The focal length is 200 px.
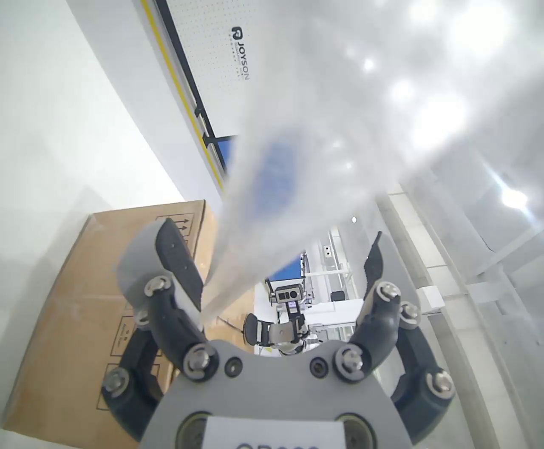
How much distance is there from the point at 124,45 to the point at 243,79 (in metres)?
0.986

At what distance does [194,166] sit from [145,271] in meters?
2.179

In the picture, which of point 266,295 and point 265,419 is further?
point 266,295

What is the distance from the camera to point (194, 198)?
197.5cm

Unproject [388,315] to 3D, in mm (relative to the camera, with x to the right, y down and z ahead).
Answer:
(41, 34, 74)

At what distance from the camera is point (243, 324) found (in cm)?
39.2

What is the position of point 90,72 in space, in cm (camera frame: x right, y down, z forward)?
(-27.2, -22.2, 27.1)

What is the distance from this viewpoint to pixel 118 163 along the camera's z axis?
0.316m

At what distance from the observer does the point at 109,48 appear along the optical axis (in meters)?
1.048

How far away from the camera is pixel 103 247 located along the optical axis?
0.745ft

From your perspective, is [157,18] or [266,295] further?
[266,295]

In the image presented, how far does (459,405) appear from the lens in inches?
154.27

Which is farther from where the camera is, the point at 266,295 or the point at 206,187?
the point at 266,295

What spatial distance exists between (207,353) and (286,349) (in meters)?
0.433

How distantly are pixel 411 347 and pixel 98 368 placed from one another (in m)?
0.229

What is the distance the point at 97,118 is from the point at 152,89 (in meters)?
1.570

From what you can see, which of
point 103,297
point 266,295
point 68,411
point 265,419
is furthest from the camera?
point 266,295

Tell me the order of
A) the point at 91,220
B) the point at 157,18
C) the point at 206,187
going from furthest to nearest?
the point at 206,187 → the point at 157,18 → the point at 91,220

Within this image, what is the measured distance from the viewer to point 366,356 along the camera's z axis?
0.214ft

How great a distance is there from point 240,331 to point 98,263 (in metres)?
0.260

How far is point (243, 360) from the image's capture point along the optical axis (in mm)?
61

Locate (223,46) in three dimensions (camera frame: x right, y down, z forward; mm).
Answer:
(-468, -1535, 1673)

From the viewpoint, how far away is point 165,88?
159.5 centimetres
